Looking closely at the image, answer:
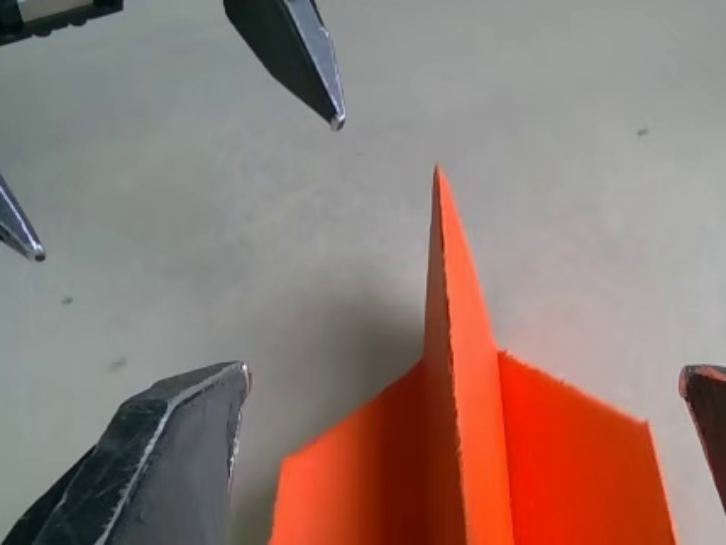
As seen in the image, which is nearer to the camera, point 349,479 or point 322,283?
point 349,479

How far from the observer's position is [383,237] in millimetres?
210

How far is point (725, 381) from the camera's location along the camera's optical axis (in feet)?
0.292

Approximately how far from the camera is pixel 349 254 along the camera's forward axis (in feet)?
0.678

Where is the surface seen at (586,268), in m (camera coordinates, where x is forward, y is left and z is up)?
(0.191, -0.066, 0.001)

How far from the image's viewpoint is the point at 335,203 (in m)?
0.221

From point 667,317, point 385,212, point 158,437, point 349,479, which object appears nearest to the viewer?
point 158,437

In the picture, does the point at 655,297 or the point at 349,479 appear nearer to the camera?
the point at 349,479

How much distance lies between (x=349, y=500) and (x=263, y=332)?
2.90 inches

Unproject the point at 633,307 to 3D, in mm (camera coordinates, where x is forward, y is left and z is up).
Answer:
(179, -76, -10)

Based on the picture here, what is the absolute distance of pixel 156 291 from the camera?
20.6 cm

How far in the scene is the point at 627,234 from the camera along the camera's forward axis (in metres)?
0.196

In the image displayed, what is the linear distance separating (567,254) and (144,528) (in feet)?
0.510

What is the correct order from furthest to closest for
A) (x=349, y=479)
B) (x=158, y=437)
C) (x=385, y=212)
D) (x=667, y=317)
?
(x=385, y=212) → (x=667, y=317) → (x=349, y=479) → (x=158, y=437)

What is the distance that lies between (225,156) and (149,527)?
0.188m

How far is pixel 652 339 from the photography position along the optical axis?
170 mm

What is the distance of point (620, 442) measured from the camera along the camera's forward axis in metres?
0.126

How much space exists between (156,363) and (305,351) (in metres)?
0.042

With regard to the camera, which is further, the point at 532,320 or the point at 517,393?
the point at 532,320

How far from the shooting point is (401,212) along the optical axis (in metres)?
0.216

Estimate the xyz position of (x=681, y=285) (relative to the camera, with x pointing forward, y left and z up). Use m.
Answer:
(0.180, -0.090, -0.004)

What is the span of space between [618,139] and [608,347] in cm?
8.8

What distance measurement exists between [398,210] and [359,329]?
48mm
